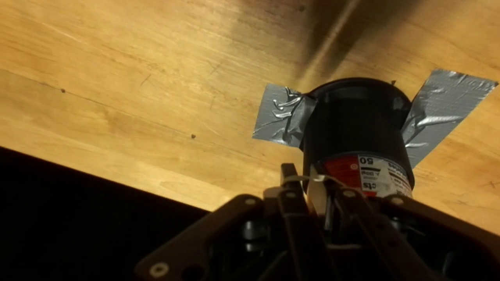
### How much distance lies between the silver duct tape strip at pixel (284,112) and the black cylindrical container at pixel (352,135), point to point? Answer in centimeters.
I'd say 7 centimetres.

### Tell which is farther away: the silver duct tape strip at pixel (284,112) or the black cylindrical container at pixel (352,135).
The silver duct tape strip.

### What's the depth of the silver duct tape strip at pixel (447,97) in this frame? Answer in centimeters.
Somewhere near 23 centimetres.

